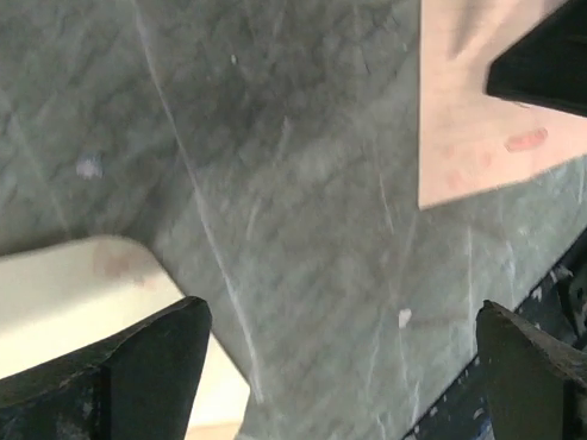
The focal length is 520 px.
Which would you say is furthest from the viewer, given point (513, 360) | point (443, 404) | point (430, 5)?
point (443, 404)

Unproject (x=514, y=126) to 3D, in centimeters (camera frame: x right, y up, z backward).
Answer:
(11.2, 4.7, -25.0)

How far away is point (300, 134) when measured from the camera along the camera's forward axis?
7.56 inches

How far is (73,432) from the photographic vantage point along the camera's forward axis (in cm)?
8.4

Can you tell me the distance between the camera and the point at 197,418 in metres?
0.21

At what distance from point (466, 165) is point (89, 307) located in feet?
0.56

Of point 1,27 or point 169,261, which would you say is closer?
point 1,27

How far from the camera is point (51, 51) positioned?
148 mm

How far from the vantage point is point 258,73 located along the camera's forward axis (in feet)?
0.58

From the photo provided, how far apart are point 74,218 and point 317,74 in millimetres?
93

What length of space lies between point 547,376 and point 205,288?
13.1 centimetres

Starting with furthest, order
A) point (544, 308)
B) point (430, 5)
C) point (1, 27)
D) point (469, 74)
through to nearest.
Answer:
point (544, 308)
point (469, 74)
point (430, 5)
point (1, 27)

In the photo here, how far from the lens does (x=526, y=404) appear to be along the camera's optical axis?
0.10 m

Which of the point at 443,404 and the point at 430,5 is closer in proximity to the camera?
the point at 430,5

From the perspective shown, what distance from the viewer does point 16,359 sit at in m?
0.17

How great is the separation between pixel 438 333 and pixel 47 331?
189mm

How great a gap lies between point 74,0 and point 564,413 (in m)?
0.15

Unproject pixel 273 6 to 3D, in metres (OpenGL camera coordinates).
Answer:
(-0.006, 0.069, -0.173)

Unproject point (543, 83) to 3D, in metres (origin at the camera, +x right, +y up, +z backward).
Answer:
(0.090, 0.049, -0.177)

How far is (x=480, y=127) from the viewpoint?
23.7 centimetres

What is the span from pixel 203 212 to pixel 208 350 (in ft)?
0.18

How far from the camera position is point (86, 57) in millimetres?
152
